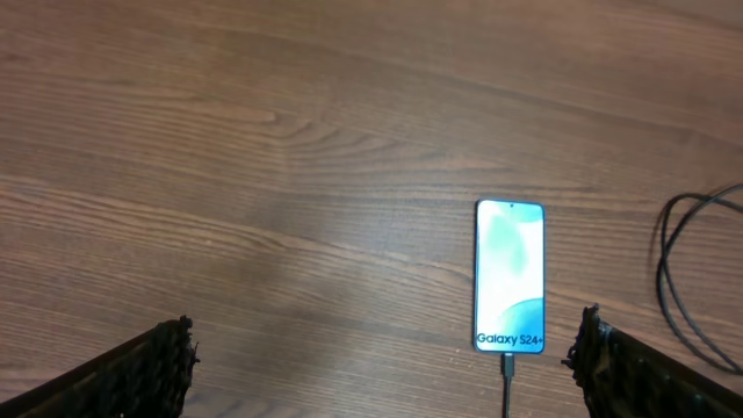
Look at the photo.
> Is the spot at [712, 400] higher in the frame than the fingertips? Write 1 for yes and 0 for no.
0
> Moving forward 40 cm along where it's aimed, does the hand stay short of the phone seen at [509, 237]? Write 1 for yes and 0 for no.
0
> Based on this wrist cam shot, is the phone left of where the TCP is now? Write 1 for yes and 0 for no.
0
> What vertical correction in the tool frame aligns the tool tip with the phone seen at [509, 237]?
down by 13.0 cm
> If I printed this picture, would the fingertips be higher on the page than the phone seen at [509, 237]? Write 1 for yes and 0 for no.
0
